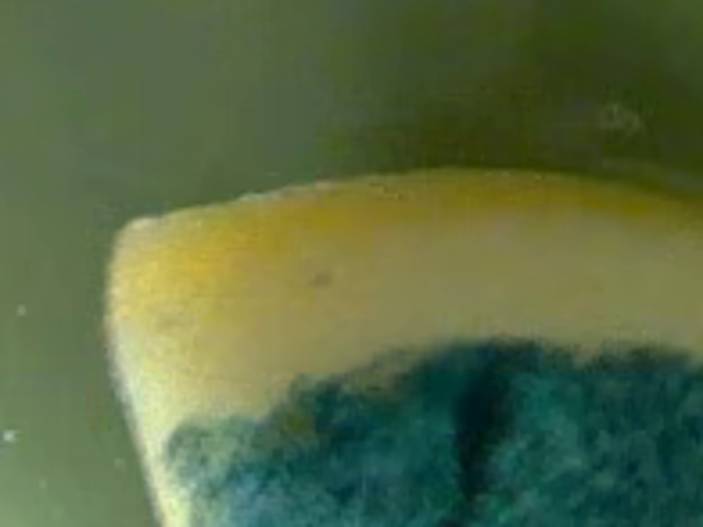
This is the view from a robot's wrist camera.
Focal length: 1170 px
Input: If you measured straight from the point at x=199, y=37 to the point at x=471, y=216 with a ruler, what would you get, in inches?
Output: ~1.0 inches.
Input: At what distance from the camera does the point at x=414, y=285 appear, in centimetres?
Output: ~7.5 centimetres.
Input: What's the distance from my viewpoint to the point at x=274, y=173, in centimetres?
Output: ~9.3 centimetres.
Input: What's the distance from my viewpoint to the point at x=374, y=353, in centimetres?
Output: ~7.2 centimetres.
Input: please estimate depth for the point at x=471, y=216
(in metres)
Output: ~0.080 metres.
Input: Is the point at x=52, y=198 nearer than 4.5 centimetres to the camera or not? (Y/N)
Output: N.
